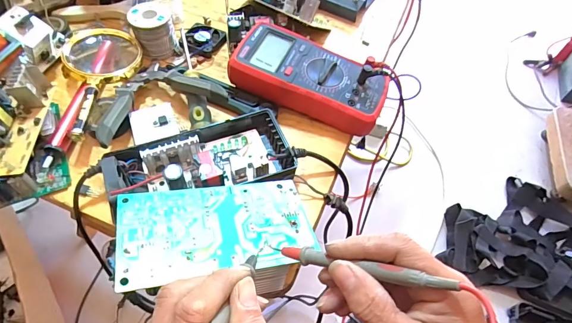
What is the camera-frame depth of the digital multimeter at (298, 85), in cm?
44.4
